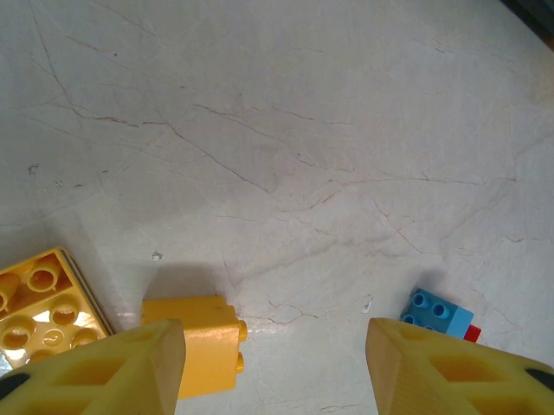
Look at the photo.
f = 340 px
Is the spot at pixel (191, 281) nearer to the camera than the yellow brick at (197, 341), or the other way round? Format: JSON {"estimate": "yellow brick at (197, 341)"}
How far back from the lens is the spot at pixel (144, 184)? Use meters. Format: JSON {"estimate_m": 0.150}
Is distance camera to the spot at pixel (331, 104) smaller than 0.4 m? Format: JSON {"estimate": true}
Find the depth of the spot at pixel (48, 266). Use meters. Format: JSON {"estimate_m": 0.121}
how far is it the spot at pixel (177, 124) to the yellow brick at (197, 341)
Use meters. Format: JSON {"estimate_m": 0.094}
